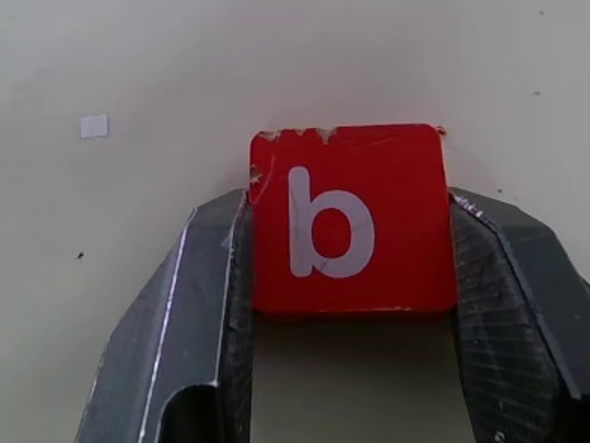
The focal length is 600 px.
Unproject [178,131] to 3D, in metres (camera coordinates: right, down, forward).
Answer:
(-0.024, -0.018, 0.119)

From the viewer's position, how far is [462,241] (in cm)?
9.1

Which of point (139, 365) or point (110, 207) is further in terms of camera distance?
point (110, 207)

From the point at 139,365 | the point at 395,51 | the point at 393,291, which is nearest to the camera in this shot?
the point at 139,365

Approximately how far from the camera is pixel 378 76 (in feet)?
0.404

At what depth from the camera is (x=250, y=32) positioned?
0.129 metres

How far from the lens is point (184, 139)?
118 mm

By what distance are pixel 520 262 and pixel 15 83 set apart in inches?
4.24

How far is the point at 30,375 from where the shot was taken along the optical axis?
0.099 metres

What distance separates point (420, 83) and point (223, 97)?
0.133 ft

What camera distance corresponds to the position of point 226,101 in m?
0.121

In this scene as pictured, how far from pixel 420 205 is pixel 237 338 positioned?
0.041 m

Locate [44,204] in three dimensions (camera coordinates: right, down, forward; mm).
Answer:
(-49, -3, 112)

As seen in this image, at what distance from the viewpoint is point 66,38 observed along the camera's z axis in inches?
5.11

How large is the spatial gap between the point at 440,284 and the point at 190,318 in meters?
0.042

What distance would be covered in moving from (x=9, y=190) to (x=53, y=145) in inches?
0.50

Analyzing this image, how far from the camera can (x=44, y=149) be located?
0.118 m

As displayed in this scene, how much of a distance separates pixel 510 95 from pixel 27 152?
0.324ft

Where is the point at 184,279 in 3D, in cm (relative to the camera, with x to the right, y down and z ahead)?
(-1.4, 0.7, 7.4)

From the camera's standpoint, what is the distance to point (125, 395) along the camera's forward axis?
62 millimetres

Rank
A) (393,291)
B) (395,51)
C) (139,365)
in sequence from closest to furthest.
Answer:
(139,365) < (393,291) < (395,51)

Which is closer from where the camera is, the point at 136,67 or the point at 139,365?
the point at 139,365

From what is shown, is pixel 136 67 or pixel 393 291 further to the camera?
pixel 136 67
